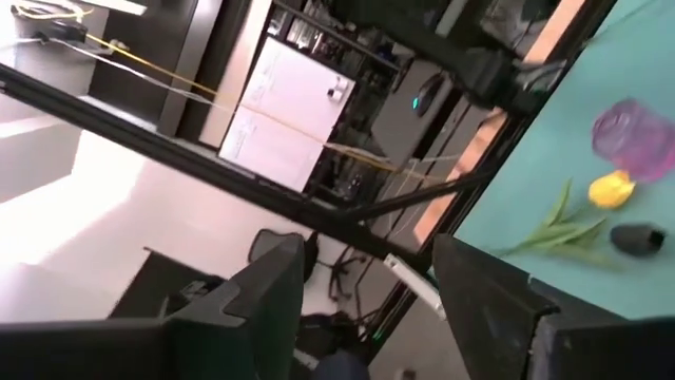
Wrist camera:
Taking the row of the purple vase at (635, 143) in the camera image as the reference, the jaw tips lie below it.
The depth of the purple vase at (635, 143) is 35cm.
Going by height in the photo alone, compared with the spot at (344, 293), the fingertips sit higher.
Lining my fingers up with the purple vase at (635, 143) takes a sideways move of 29cm to the right.
